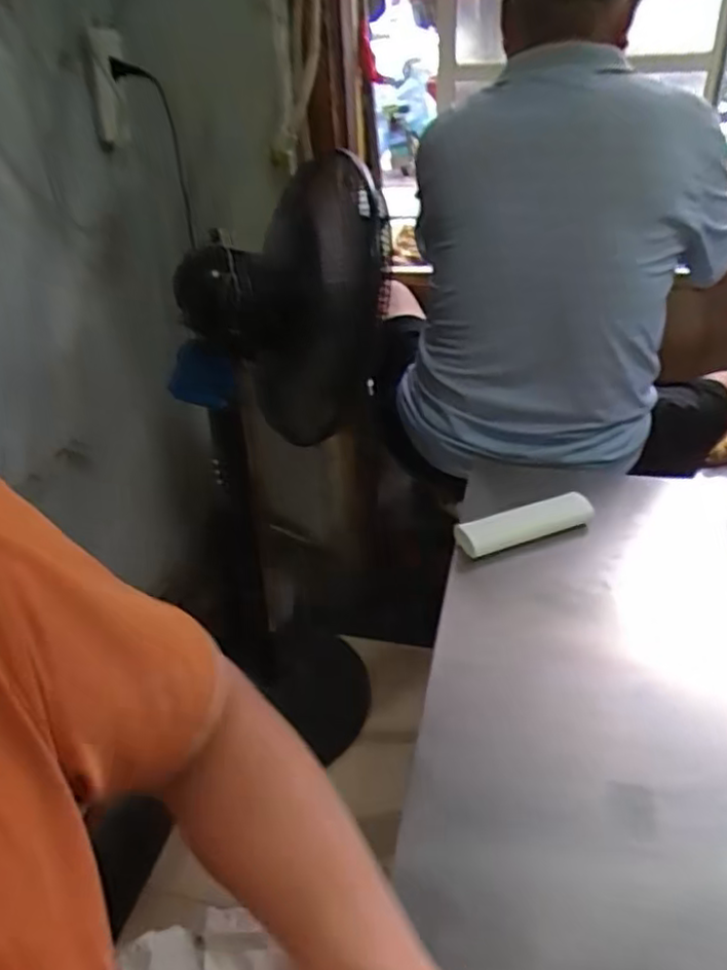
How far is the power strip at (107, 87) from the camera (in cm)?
110.4
